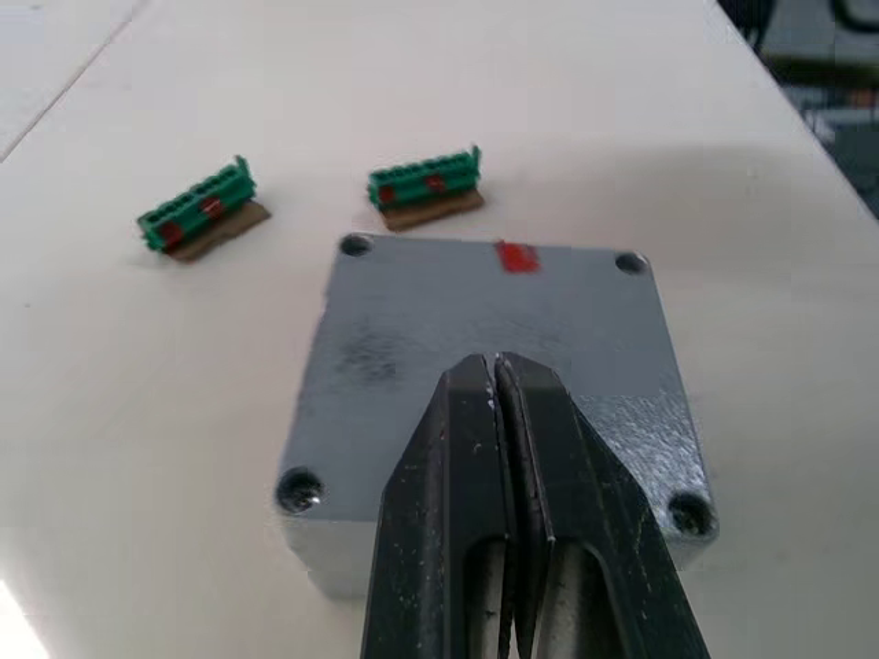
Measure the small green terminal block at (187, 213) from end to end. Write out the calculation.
True size: about 4.6 cm
Edge pixels: (146, 239), (249, 175)
Size in the image = sqrt((249 - 146)^2 + (239 - 175)^2) = 121 px
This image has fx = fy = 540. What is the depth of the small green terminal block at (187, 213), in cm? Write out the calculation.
Distance = focal length * true size / size in the image = 540 * 4.6 / 121 = 20.5 cm
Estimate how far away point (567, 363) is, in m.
0.109
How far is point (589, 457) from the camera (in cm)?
6.9
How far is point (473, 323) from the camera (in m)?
0.118
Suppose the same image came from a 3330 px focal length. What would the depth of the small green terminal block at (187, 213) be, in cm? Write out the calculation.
Distance = focal length * true size / size in the image = 3330 * 4.6 / 121 = 126.6 cm
